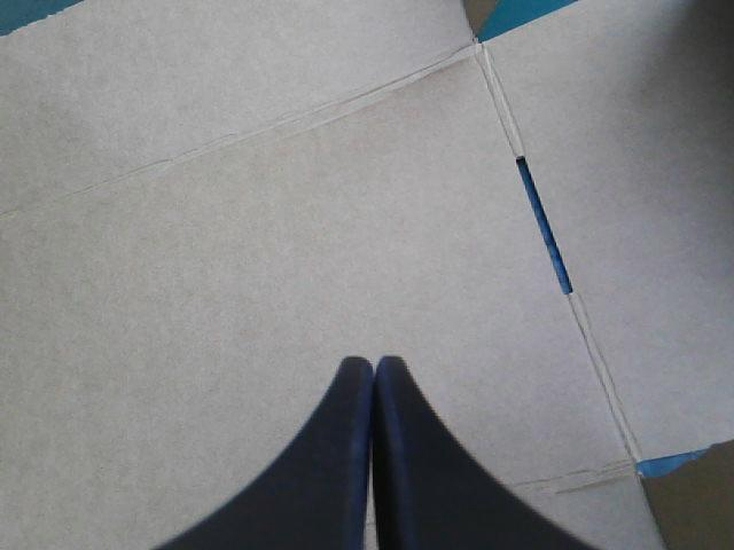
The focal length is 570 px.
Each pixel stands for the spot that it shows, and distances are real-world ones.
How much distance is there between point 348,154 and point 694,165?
0.467 feet

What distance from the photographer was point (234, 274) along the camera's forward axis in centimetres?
25.8

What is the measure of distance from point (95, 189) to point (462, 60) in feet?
0.642

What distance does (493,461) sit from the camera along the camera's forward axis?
0.205m

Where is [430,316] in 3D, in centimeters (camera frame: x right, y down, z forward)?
(2.6, 2.8, 22.8)

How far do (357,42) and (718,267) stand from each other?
18.8cm

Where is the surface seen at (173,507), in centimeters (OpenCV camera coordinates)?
(-7.7, 10.4, 22.9)

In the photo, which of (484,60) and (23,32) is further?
(23,32)

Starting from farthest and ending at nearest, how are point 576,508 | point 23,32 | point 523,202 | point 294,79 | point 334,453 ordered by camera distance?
1. point 23,32
2. point 294,79
3. point 523,202
4. point 576,508
5. point 334,453

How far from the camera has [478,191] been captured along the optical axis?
0.240 meters

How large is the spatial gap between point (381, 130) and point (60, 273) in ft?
0.569

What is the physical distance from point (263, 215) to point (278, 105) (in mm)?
59

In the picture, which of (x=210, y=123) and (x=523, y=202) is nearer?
(x=523, y=202)

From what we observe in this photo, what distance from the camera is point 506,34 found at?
26.3 cm

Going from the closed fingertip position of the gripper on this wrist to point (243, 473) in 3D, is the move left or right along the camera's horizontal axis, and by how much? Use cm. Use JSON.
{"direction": "left", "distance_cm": 5.0}

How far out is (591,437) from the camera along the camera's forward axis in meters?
0.199

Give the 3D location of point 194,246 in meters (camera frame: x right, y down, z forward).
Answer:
(-0.081, -0.001, 0.269)

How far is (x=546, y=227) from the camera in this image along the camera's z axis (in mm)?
229

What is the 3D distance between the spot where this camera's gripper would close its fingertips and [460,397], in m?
0.102

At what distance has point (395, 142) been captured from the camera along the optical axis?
259 mm

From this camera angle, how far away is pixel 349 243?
24.8 cm

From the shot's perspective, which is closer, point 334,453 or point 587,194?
point 334,453

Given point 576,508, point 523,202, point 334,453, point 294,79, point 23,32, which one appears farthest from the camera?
point 23,32

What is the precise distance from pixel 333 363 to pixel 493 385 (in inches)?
2.53

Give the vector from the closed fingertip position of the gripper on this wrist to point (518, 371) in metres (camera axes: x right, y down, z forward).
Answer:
(0.056, 0.014, 0.090)

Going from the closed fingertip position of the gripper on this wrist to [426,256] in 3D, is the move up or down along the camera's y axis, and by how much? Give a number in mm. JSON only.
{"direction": "up", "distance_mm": 29}

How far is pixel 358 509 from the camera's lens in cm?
6.7
